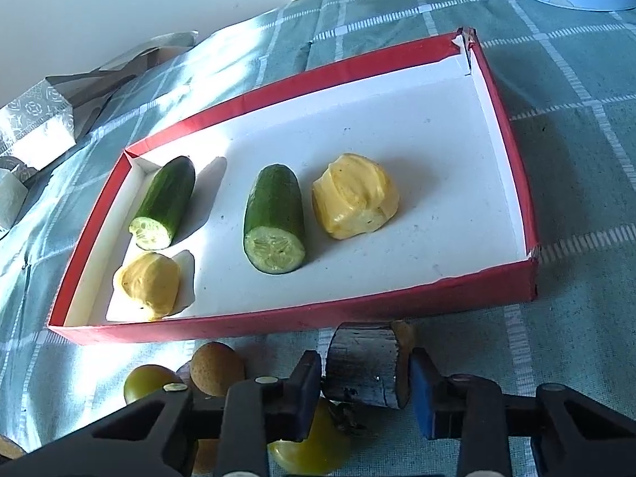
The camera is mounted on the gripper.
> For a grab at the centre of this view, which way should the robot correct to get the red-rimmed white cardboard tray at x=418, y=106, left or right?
right
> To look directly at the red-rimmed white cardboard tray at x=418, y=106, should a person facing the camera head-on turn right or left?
left
